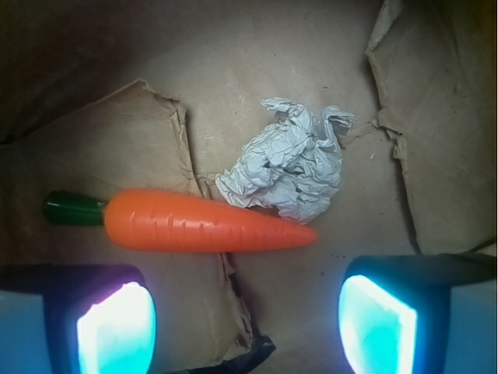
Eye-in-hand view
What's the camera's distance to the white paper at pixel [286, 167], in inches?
3.8 in
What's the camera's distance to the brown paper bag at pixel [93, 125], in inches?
4.9 in
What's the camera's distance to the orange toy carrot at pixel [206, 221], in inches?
4.1 in
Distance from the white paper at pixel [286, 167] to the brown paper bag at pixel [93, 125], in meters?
0.097 m
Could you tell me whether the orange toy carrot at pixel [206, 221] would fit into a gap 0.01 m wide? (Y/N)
N
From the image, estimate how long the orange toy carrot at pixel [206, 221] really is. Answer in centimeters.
12.6 cm
